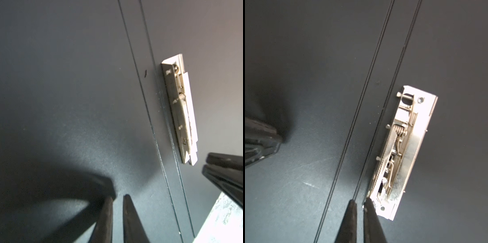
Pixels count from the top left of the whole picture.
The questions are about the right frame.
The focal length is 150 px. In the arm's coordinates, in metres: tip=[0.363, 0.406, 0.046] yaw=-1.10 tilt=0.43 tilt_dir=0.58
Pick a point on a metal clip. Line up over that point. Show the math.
Metal clip: pixel (404, 151)
Going straight down, the gripper lands at: (358, 185)
Gap right in the picture ≈ 0.036 m
Gap up in the picture ≈ 0.029 m
Picture right, in the arm's axes = (cos(yaw), sin(yaw)) = (cos(-1.10), sin(-1.10)) = (0.454, -0.891)
Picture up, in the arm's axes = (-sin(yaw), cos(yaw)) = (0.891, 0.454)
Move = gap right × picture right + gap up × picture up = 0.036 × (0.454, -0.891) + 0.029 × (0.891, 0.454) = (0.042, -0.019) m
Goal = tip + move = (0.363, 0.406) + (0.042, -0.019) = (0.405, 0.387) m
Distance to move = √(0.042² + (-0.019)²) = 0.046 m
Lined up before the move (within 0.02 m)? 0.046 ≥ 0.02, so no
